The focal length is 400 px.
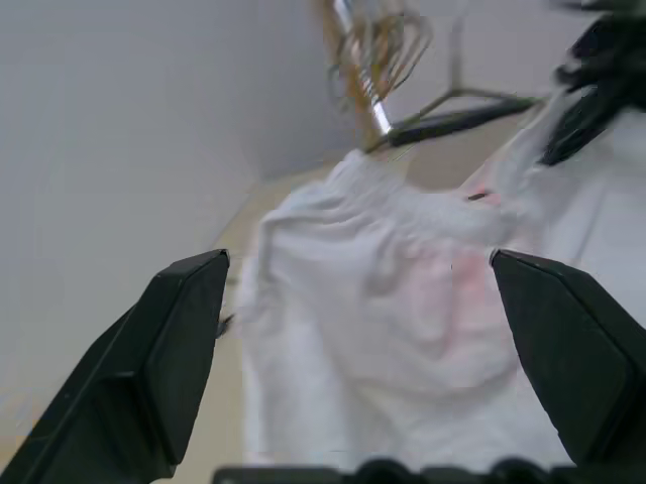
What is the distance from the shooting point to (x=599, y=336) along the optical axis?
0.07 meters

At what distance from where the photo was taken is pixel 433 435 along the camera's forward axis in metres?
0.30

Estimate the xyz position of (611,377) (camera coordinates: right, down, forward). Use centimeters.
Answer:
(4.7, 2.2, 6.4)

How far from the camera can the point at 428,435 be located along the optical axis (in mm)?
305

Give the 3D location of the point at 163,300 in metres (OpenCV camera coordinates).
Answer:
(-0.029, 0.011, 0.071)

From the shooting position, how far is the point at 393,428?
31.0cm

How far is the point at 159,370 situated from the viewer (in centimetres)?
6.4

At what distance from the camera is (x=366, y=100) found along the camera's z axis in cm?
70.4

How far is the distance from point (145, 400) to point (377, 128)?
0.83 meters

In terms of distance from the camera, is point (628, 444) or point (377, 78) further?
point (377, 78)

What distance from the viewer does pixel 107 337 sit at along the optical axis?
6.5cm

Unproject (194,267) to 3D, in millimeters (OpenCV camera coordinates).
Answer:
(-27, 5, 83)

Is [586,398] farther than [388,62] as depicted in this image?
No

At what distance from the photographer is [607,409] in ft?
0.21

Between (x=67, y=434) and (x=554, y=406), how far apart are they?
86mm

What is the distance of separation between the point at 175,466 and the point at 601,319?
8.2 centimetres

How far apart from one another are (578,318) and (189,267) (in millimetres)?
76

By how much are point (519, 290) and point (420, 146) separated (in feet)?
2.40

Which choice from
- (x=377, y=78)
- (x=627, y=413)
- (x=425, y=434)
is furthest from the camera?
(x=377, y=78)

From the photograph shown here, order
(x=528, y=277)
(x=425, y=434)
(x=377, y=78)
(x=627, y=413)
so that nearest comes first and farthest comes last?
(x=627, y=413) < (x=528, y=277) < (x=425, y=434) < (x=377, y=78)

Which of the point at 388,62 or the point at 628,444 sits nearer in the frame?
the point at 628,444

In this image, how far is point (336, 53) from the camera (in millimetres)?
760

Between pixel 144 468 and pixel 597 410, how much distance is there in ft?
0.26
